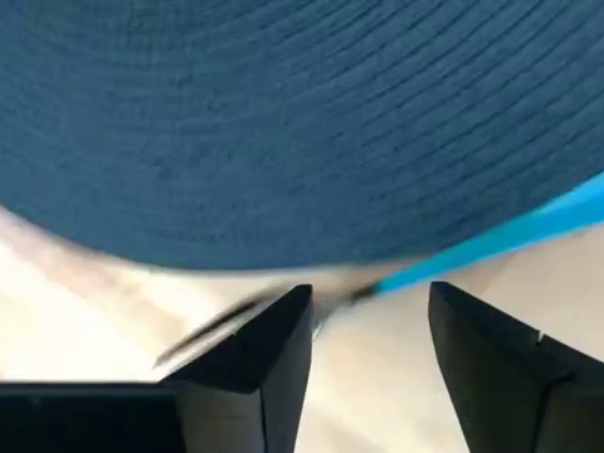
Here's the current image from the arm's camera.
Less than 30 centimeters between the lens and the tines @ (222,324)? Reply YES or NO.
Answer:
YES.
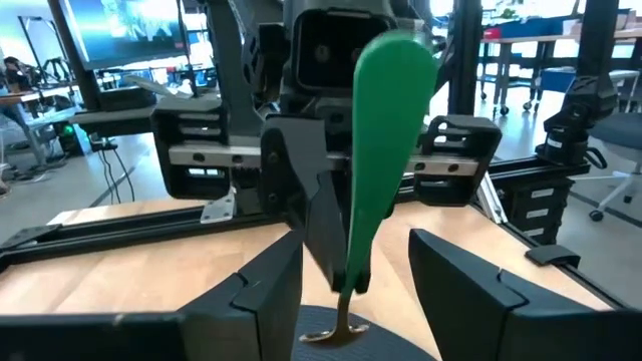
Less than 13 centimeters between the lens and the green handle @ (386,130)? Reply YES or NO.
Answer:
YES.
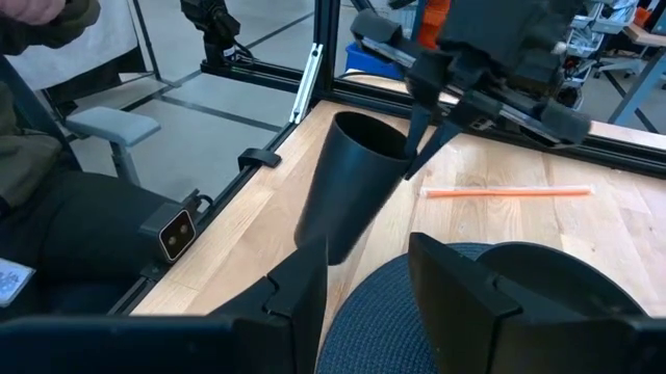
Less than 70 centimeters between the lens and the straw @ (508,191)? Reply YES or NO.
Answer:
YES.
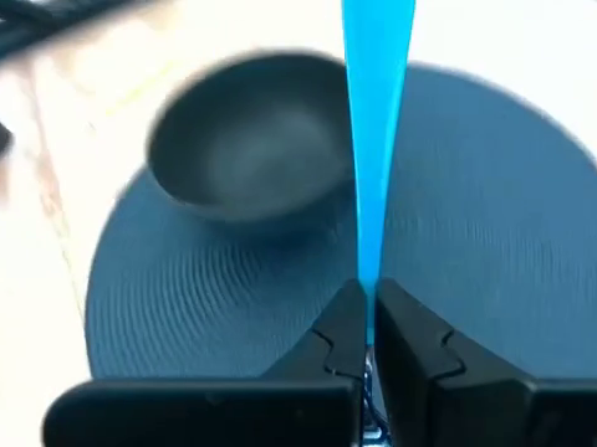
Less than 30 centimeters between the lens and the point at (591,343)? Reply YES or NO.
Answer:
YES.
